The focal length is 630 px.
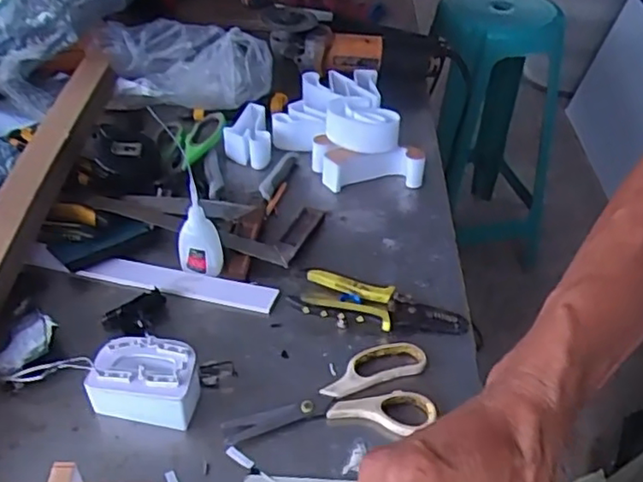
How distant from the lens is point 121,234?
68.2 centimetres

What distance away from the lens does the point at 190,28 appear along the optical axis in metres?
0.90

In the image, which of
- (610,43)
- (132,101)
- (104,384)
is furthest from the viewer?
(610,43)

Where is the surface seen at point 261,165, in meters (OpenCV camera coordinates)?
(-0.077, -0.096, 0.801)

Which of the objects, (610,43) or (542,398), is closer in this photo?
(542,398)

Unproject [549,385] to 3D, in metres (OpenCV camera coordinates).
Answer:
(0.106, 0.067, 0.294)

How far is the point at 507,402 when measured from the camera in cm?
29.0

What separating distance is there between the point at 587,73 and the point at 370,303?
2149 millimetres

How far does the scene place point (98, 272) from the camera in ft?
2.12

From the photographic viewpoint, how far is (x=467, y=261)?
168.2 centimetres

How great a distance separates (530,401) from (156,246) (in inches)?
19.56

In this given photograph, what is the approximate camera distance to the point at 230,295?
637 mm

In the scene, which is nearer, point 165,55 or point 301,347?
point 301,347

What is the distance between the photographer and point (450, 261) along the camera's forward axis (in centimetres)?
68.6

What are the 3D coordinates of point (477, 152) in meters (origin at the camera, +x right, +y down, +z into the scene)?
(0.448, -0.254, 1.810)

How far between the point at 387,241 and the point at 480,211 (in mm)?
1309

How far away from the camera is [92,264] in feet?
2.12

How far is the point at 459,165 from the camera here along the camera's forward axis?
5.945 feet

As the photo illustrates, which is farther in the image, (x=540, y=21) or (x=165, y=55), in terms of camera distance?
(x=540, y=21)

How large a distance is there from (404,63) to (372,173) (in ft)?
1.02

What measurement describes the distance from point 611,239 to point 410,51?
743mm

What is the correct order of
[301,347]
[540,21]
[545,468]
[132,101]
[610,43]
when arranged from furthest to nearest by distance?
[610,43] → [540,21] → [132,101] → [301,347] → [545,468]

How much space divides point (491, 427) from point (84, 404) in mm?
385
